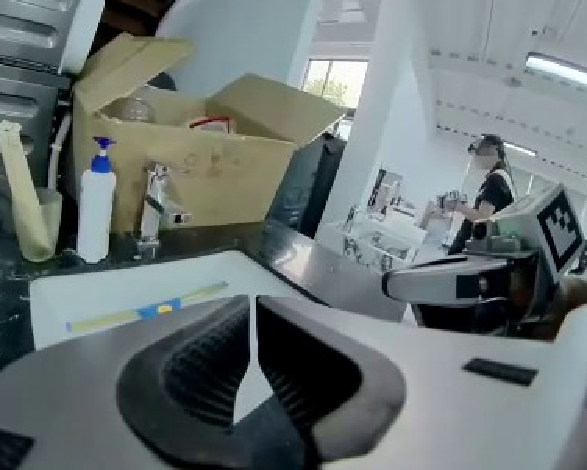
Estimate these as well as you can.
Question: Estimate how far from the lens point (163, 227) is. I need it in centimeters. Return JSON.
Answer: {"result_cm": 48.9}

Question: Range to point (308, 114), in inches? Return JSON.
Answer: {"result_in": 29.3}

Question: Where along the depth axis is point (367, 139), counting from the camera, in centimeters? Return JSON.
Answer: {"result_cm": 151.4}

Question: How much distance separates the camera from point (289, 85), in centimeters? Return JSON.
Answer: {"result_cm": 87.2}

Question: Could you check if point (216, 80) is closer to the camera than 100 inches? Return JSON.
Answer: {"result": true}

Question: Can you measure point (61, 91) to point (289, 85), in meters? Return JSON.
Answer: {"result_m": 0.837}

